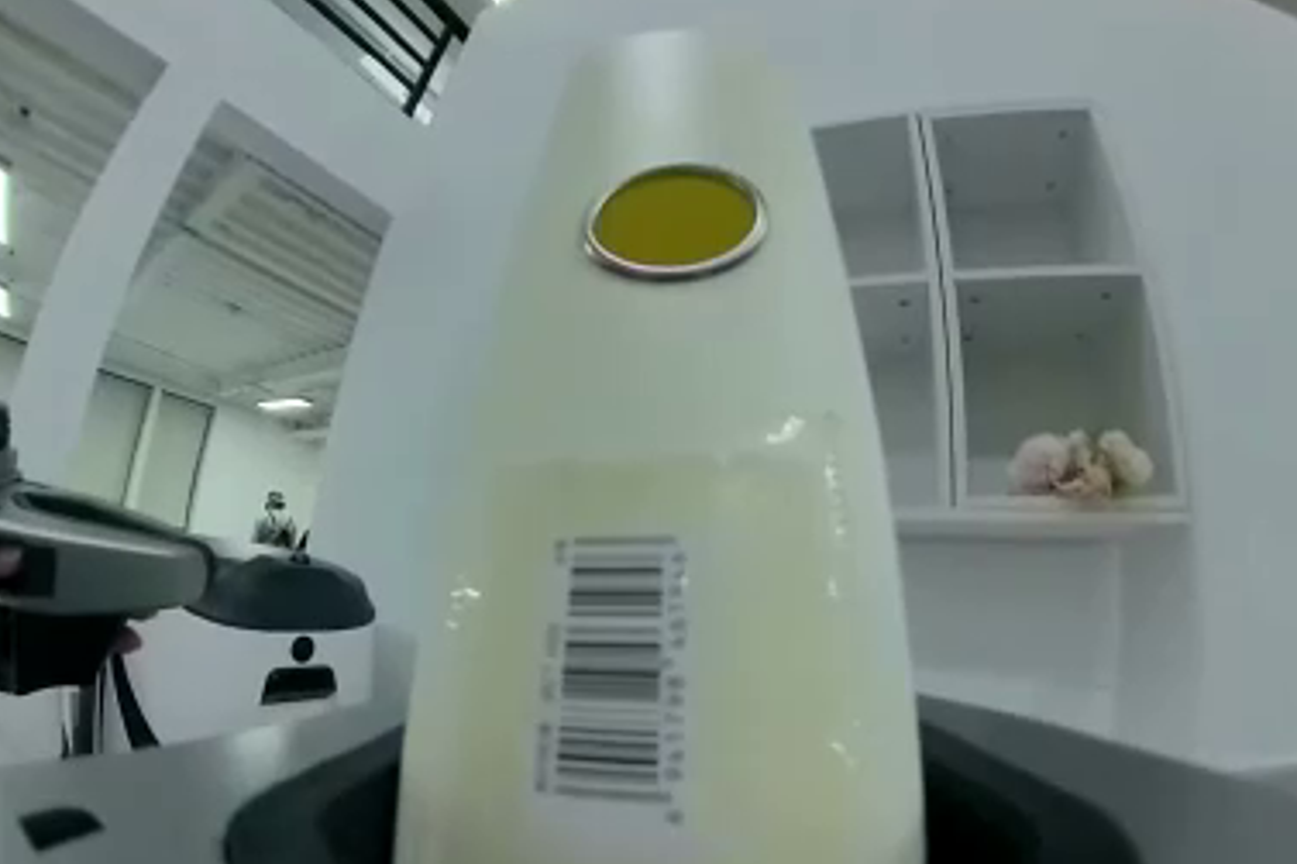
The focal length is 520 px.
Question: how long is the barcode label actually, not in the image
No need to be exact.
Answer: approx. 0.03 metres

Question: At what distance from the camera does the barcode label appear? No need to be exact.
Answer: approx. 0.06 metres

